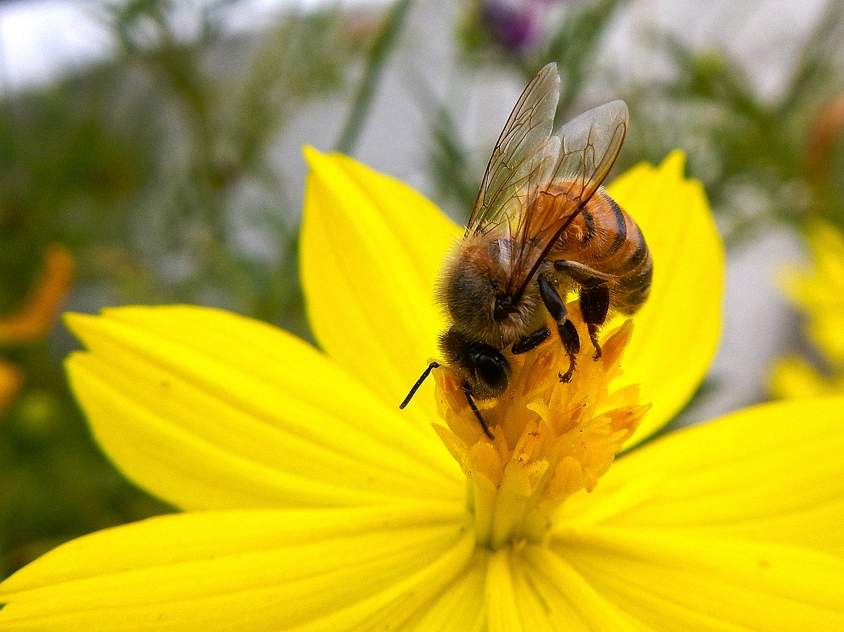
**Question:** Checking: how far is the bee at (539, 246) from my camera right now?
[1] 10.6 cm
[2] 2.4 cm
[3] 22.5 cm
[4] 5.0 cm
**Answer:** [4]

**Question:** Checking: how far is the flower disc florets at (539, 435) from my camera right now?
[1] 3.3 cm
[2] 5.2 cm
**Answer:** [2]

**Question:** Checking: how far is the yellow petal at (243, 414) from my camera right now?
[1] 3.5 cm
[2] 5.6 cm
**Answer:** [2]

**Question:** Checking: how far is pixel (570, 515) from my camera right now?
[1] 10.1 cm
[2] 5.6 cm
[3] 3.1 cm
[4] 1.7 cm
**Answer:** [2]

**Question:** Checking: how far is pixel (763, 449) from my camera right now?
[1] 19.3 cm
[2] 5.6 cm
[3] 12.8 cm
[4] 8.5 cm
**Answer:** [2]

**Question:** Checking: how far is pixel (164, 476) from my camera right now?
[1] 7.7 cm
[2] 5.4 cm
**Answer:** [2]

